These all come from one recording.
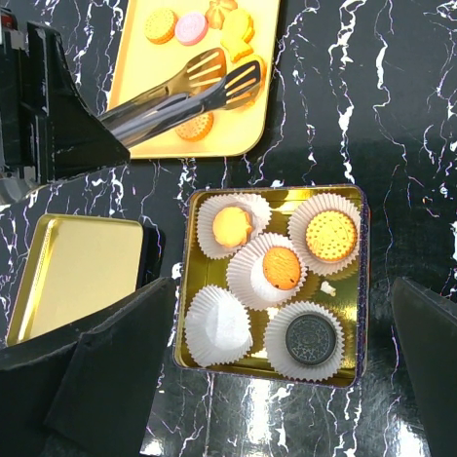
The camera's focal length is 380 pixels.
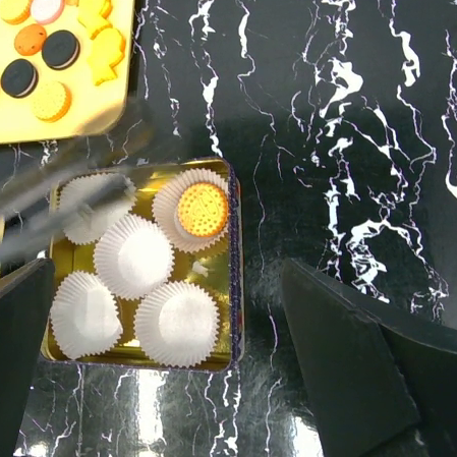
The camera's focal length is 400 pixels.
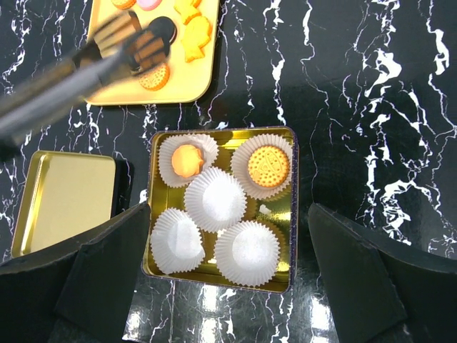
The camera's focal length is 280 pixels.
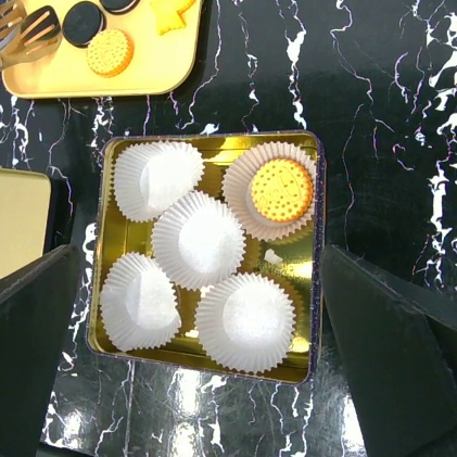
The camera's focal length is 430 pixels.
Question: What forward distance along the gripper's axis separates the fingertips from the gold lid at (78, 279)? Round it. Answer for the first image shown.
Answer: 18 centimetres

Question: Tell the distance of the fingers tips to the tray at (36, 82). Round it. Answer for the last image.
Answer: 37 centimetres

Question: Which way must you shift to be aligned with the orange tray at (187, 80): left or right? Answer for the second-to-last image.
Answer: left

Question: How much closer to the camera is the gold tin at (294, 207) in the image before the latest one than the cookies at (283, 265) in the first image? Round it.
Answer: 8 centimetres

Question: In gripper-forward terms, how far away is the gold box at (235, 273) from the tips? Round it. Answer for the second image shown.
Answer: 8 centimetres

